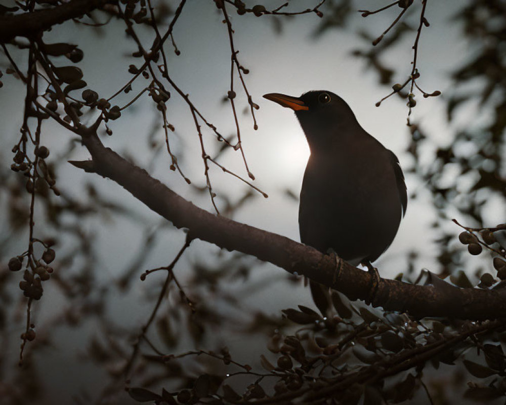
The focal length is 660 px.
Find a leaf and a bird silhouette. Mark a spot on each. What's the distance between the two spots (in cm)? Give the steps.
Leaf: at (299, 316), depth ≈ 35.5 cm
Bird silhouette: at (345, 181), depth ≈ 43.9 cm
Difference in the image plane ≈ 8.3 cm
Depth difference = 43.9 - 35.5 = 8.4 cm
Total distance = √(difference in the image plane² + depth difference²) = √(8.3² + 8.4²) = 11.8 cm
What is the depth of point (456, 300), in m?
0.369
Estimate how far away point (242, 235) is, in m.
0.324
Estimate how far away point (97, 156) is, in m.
0.304
